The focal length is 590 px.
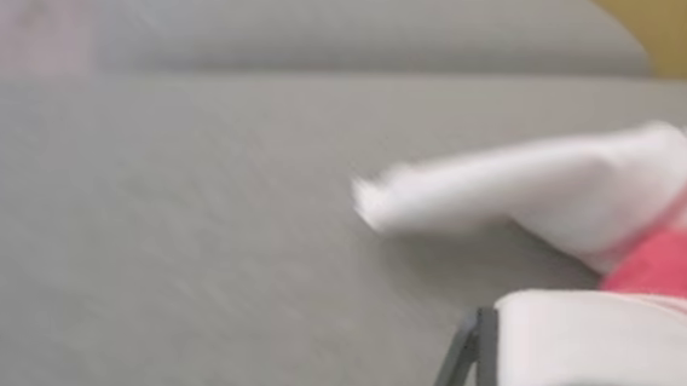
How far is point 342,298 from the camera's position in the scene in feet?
0.617

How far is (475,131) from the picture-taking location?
0.942 ft

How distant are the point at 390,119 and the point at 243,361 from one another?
154 millimetres

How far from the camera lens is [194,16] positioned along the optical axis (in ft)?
1.683

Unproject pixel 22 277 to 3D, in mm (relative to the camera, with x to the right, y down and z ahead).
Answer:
(-89, 25, 192)

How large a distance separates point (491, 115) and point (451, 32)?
0.290 m

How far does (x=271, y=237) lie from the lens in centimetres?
21.1

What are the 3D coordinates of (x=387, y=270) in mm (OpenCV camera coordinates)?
(14, 25, 199)

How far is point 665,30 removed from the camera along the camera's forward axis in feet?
2.189

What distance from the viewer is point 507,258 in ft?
0.684

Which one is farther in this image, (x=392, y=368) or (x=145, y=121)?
(x=145, y=121)

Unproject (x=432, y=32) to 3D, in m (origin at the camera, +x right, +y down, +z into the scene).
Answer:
(0.082, -0.147, 0.562)

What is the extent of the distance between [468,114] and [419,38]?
0.273m

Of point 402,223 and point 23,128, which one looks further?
point 23,128

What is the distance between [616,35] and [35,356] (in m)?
0.658

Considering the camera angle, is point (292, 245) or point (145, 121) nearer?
point (292, 245)

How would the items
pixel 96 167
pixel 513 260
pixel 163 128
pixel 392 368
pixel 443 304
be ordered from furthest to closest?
pixel 163 128 > pixel 96 167 > pixel 513 260 > pixel 443 304 > pixel 392 368

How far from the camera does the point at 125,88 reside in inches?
11.73

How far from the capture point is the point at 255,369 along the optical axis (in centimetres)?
16.5

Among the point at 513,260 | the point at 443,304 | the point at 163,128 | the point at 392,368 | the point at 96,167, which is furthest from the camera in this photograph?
the point at 163,128

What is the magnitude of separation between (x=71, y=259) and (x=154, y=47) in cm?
34.0

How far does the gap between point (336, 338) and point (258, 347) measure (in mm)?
21

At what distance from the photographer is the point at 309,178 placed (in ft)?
0.792
